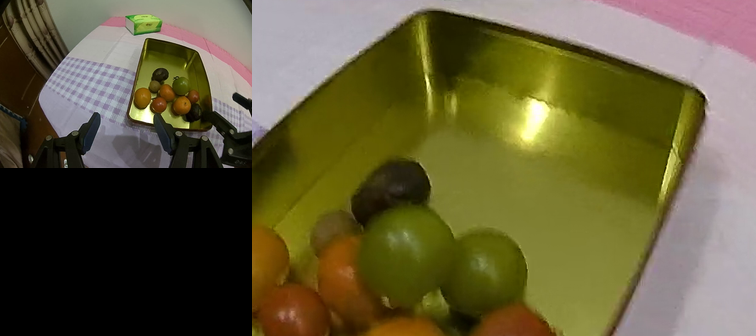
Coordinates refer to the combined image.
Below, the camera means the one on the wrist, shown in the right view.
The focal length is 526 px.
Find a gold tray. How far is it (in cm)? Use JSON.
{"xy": [565, 89], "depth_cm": 28.4}
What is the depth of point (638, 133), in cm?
27.9
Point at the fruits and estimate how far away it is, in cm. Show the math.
Pixel: (406, 253)
Endpoints: (367, 291), (440, 219)
Span in the image = sqrt((440 - 367)^2 + (291 - 219)^2) = 103 px
True span ≈ 3.8 cm
Distance = focal length * true span / span in the image = 526 * 3.8 / 103 = 19.4 cm
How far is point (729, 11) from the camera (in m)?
0.381
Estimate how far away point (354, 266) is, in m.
0.199
